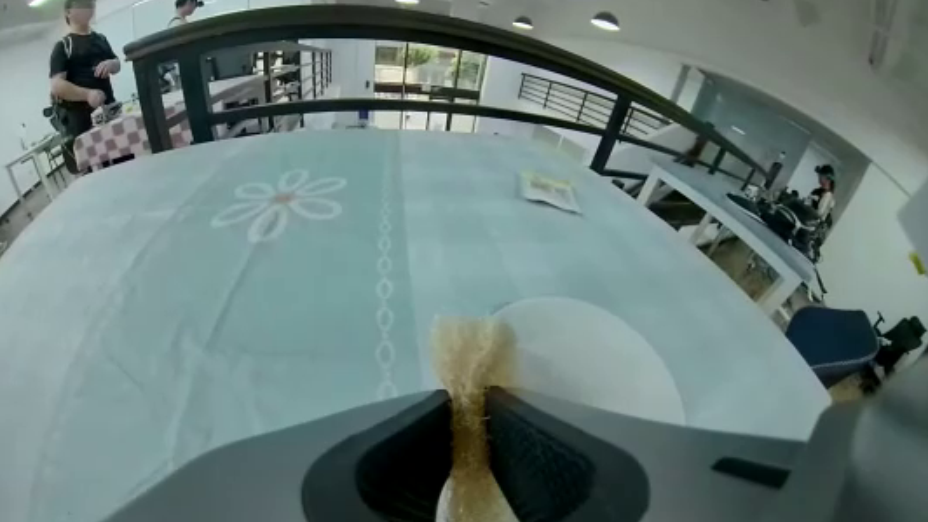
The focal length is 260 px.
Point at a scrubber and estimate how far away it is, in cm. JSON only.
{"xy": [471, 412], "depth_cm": 10.3}
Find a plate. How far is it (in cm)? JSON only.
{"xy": [602, 362], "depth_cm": 17.1}
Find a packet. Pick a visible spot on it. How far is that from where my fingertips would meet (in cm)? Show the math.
Where the fingertips would meet: pixel (486, 387), depth ≈ 11.0 cm
Packet: pixel (550, 191), depth ≈ 37.2 cm
Ahead = object depth − fingertip depth = 37.2 − 11.0 = 26.2 cm
Right of the fingertips ≈ 11.3 cm
Down from the fingertips ≈ -16.5 cm
Straight-line distance = √(ahead² + right² + down²) = √(26.2² + 11.3² + (-16.5)²) = 33.0 cm
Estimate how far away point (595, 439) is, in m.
0.064
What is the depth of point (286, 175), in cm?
29.5
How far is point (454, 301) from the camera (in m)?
0.194
